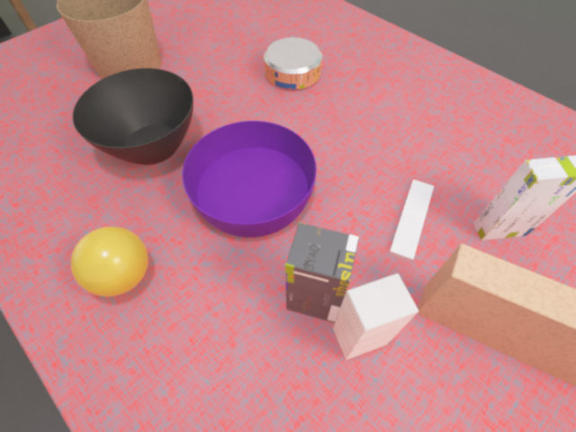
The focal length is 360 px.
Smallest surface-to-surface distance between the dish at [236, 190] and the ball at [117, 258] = 6 cm
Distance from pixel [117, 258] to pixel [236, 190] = 16 cm
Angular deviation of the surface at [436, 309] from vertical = 0°
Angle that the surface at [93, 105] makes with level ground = 69°
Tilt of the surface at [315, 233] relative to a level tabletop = 0°
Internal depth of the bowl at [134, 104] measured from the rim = 6 cm
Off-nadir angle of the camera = 33°
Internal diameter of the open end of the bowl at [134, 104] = 13 cm
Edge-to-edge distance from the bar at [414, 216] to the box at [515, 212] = 5 cm
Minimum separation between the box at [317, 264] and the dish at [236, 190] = 5 cm
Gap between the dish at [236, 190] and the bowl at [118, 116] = 2 cm
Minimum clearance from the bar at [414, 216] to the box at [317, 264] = 7 cm
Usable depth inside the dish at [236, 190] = 4 cm
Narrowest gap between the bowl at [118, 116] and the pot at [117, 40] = 6 cm
